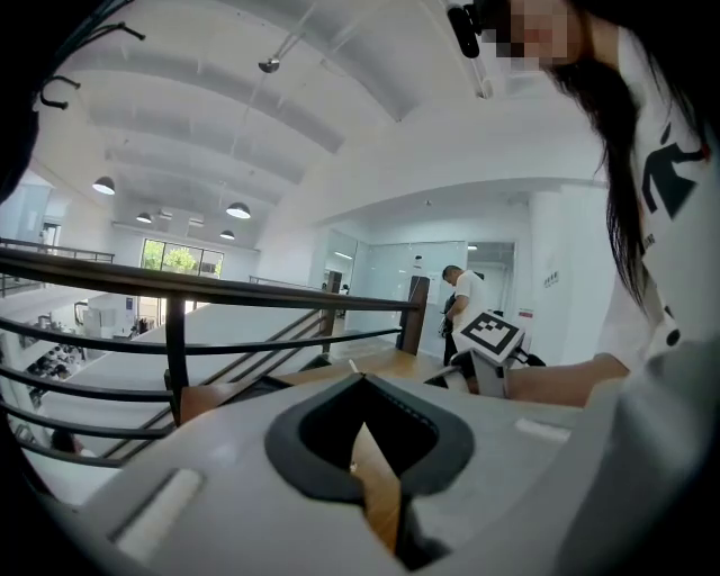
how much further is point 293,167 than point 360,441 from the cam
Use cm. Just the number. 239
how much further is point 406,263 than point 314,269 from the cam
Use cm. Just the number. 44
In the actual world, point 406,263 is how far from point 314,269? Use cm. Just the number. 179
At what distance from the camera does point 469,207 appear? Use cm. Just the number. 256
